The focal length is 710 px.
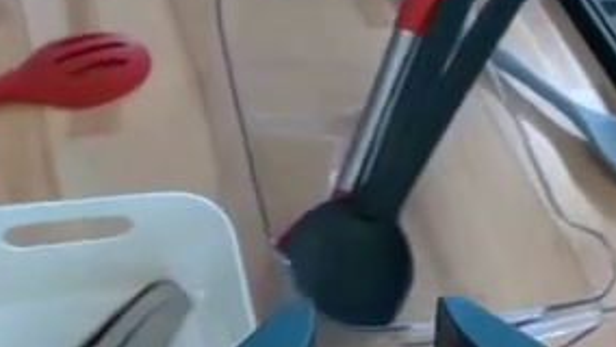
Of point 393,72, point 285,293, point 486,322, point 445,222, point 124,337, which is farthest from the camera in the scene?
point 445,222

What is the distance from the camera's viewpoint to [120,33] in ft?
1.564

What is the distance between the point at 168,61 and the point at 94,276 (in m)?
0.180

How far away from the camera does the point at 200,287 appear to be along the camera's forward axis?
1.197ft

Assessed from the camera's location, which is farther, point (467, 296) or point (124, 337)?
point (467, 296)

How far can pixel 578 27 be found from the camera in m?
0.625

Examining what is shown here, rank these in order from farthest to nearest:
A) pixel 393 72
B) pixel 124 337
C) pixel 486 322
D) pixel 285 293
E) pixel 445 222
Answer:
pixel 445 222
pixel 393 72
pixel 285 293
pixel 124 337
pixel 486 322

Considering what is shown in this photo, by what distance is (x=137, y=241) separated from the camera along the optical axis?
33.4 cm

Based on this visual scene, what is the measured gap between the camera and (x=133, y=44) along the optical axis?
1.518 feet

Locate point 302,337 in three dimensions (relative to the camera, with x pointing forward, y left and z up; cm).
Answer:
(9.0, 0.1, -2.1)

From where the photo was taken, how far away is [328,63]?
51.6cm

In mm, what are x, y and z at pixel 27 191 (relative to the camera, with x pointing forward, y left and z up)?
(393, 155, -10)

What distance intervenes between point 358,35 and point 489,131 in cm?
12.1

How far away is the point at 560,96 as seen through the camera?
543 millimetres

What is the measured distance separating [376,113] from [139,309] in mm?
176

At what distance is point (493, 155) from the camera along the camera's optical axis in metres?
0.508

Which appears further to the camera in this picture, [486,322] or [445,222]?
[445,222]

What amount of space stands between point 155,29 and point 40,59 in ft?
0.281

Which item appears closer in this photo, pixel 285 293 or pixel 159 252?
pixel 159 252

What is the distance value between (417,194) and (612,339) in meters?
0.156

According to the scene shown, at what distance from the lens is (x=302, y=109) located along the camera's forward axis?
1.589 feet

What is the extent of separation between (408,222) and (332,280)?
10.0 centimetres

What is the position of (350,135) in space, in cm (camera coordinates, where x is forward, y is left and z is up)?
(48.2, -2.9, 2.5)
